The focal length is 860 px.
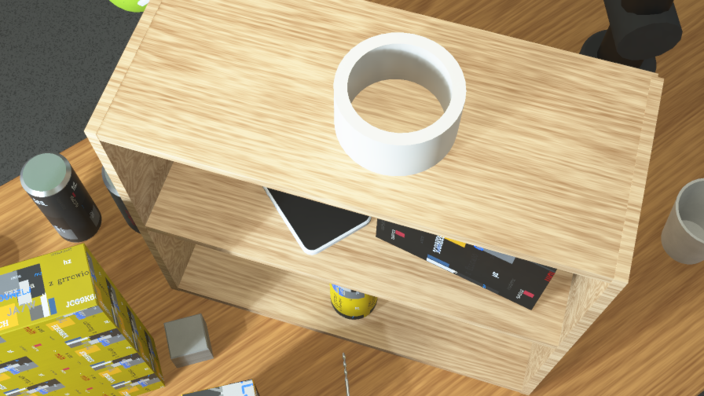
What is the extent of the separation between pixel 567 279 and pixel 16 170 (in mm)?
1283

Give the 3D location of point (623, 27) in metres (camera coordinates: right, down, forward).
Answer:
(0.307, -0.193, 0.975)

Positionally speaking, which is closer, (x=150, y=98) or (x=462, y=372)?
(x=150, y=98)

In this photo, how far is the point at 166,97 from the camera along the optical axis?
67.2 cm

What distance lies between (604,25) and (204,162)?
2.303 ft

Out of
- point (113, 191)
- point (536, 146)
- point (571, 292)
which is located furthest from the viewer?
point (113, 191)

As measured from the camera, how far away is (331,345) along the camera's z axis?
37.84 inches

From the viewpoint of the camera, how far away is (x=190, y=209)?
0.826 metres

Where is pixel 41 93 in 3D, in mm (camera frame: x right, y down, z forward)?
(-651, -220, 1806)

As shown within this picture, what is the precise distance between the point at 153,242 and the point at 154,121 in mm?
222

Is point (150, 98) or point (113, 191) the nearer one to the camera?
point (150, 98)

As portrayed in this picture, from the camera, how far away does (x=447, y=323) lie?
963mm

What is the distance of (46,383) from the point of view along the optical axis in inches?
31.75

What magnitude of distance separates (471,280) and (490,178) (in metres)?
0.175

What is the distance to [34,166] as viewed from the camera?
35.57 inches

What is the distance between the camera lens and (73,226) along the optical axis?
968 mm

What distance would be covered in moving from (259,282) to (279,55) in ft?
1.191

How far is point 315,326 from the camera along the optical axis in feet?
3.150

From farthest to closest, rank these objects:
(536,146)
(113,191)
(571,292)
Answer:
(113,191)
(571,292)
(536,146)

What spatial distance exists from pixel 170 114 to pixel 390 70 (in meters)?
0.173

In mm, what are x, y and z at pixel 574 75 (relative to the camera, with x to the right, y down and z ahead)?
(176, -97, 683)

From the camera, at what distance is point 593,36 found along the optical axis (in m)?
1.099
